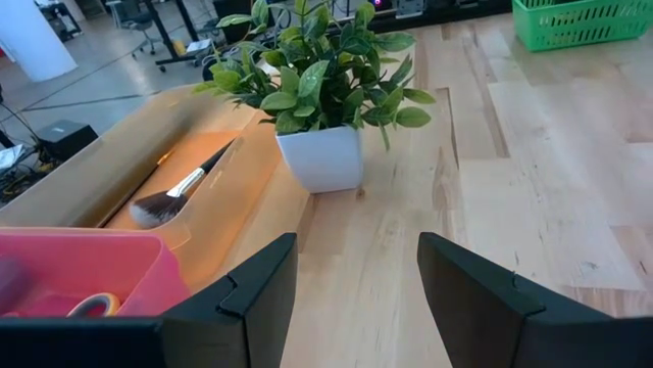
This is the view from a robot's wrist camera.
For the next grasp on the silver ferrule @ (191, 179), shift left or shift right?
Left
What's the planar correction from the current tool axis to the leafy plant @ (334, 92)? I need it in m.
0.007 m left, then 0.037 m up
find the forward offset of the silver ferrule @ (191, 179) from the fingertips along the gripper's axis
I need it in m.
Approx. 0.237 m
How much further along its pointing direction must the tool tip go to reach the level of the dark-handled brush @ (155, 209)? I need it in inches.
Approx. 7.5 in
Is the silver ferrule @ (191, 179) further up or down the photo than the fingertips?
Up
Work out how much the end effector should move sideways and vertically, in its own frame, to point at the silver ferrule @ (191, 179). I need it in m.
0.159 m left, then 0.057 m down
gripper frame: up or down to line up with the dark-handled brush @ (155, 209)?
Down
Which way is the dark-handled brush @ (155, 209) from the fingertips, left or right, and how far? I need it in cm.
17.6 cm left
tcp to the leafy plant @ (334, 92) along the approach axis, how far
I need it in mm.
Approx. 164 mm
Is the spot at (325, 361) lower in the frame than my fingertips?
Yes
